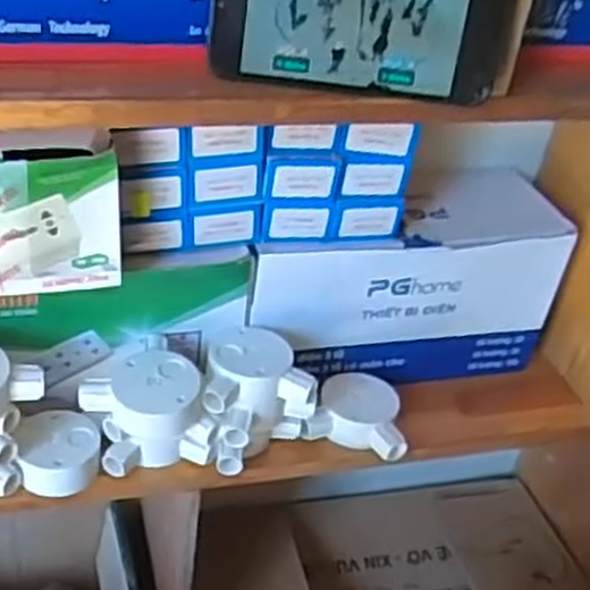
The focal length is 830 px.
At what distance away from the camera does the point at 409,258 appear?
0.694 meters

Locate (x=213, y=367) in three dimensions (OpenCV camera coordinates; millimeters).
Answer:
(-62, 55, 633)

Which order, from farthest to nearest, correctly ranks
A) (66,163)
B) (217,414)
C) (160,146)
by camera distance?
(217,414) → (160,146) → (66,163)

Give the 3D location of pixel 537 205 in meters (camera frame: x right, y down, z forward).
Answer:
(0.210, -0.076, 0.757)

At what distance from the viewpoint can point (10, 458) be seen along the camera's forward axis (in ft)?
1.902

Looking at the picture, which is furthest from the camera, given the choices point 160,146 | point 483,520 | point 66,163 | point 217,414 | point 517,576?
point 483,520

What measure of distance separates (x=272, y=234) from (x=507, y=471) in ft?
1.984

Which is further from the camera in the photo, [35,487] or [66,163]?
[35,487]

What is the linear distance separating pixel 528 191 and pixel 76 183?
42.9 centimetres

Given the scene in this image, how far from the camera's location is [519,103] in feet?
1.762

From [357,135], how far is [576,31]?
15.8 cm

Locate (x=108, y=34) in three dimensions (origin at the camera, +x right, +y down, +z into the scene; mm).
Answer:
(-111, -153, 497)

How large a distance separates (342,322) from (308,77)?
0.258 meters

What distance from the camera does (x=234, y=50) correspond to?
19.65 inches

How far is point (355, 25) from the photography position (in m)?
0.496

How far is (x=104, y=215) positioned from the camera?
21.52 inches

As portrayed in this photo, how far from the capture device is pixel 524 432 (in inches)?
29.08

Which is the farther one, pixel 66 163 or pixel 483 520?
pixel 483 520

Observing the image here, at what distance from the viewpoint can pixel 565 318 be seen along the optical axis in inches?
31.77

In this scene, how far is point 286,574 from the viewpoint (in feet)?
2.889

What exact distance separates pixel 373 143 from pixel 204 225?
0.137 m

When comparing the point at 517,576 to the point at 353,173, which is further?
the point at 517,576

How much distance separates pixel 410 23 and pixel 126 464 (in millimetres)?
364
